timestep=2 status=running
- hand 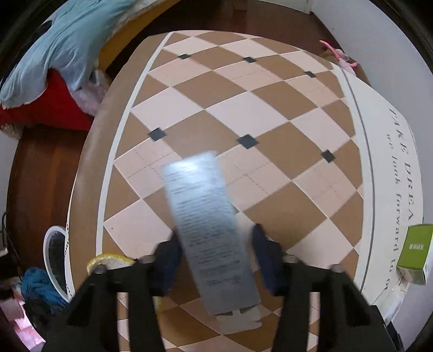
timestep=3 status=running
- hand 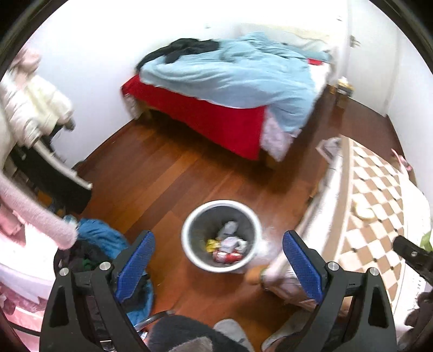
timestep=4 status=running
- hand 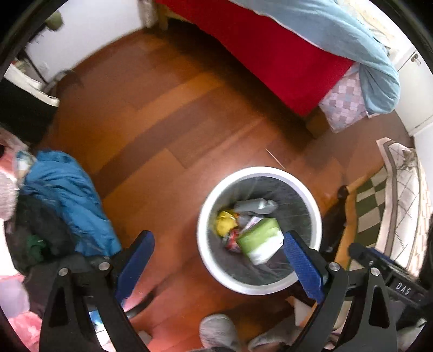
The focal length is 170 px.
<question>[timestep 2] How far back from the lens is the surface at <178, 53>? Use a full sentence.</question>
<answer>Seen from the camera, the surface at <178, 53> lies at a depth of 169 millimetres.</answer>
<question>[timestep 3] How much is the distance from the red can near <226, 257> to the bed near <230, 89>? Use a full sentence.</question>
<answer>As the crow flies, the red can near <226, 257> to the bed near <230, 89> is 718 millimetres.</answer>
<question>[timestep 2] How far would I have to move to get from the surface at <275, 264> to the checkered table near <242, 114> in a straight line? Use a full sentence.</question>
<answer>The checkered table near <242, 114> lies at a distance from the surface at <275, 264> of about 130 millimetres.</answer>
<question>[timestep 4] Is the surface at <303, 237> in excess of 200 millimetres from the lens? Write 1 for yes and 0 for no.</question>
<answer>1</answer>
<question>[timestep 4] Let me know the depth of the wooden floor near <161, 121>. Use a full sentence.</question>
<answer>Along the camera's viewing axis, the wooden floor near <161, 121> is 622 millimetres out.</answer>
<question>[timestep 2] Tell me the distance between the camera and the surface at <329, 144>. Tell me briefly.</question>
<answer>The surface at <329, 144> is at a depth of 141 millimetres.</answer>
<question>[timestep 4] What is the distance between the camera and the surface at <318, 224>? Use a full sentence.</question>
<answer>Along the camera's viewing axis, the surface at <318, 224> is 296 millimetres out.</answer>
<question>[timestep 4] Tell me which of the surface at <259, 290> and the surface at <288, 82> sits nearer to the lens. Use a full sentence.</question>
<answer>Of the surface at <259, 290> and the surface at <288, 82>, nearest the camera position is the surface at <259, 290>.</answer>
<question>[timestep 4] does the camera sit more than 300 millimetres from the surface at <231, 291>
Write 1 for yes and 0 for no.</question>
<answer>1</answer>
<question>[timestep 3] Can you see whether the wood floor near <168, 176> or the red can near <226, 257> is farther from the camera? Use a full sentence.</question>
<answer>Between the wood floor near <168, 176> and the red can near <226, 257>, the object deeper in the scene is the wood floor.</answer>
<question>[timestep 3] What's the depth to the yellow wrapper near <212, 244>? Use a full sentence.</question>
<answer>Relative to the camera, the yellow wrapper near <212, 244> sits at a depth of 685 millimetres.</answer>
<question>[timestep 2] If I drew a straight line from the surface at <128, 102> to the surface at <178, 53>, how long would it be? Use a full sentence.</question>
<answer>Between the surface at <128, 102> and the surface at <178, 53>, the distance is 96 millimetres.</answer>
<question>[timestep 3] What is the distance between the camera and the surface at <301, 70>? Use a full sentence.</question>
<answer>The z-distance from the camera to the surface at <301, 70> is 744 millimetres.</answer>
